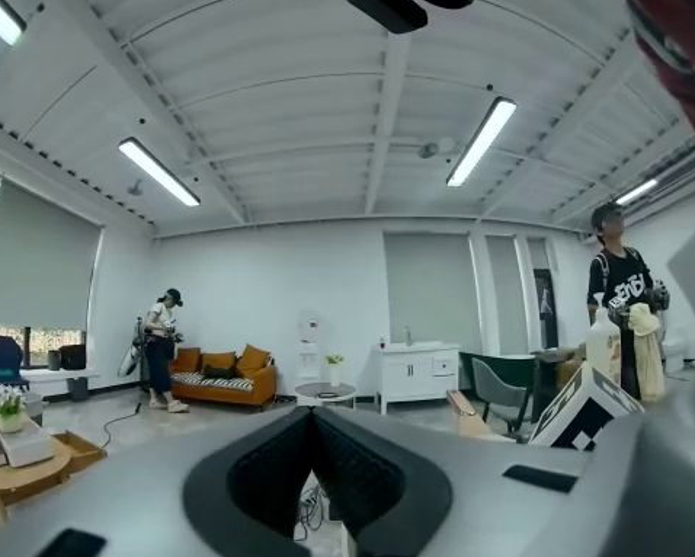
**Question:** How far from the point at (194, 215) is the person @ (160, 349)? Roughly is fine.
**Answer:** about 219 cm

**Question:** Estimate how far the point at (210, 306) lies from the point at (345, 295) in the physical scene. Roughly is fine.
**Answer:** about 205 cm

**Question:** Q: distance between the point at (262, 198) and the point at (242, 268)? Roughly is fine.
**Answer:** about 108 cm

